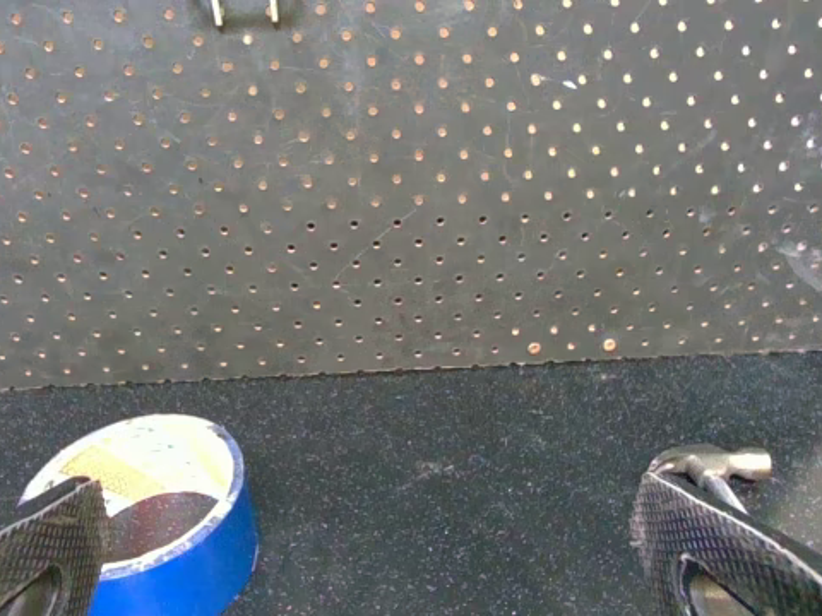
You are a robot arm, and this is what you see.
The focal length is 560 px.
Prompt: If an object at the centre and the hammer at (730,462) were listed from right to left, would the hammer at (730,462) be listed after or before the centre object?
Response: before

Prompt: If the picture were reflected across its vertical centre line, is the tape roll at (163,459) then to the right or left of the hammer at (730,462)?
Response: right

